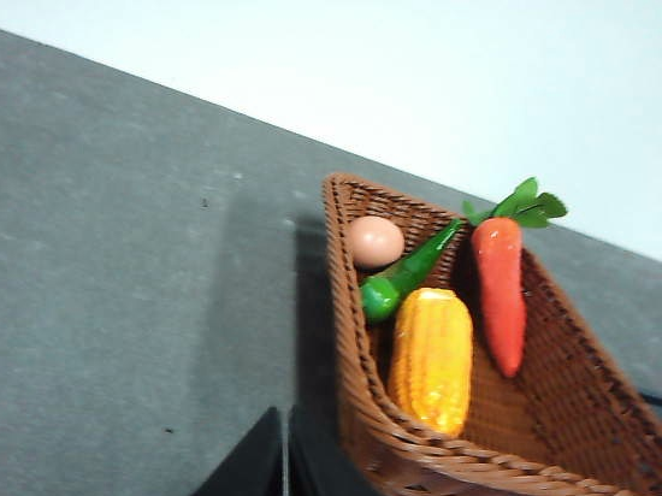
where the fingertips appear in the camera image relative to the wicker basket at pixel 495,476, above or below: above
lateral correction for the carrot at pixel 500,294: right
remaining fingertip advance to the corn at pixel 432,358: 162 mm
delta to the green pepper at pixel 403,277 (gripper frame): 85 mm to the right, 61 mm down and 275 mm forward
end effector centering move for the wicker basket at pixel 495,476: 85 mm to the right and 81 mm down
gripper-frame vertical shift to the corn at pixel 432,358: 69 mm down
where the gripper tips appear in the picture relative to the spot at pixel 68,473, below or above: above
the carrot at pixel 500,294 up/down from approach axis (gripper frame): 80 mm down
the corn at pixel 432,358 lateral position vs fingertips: 79 mm to the right
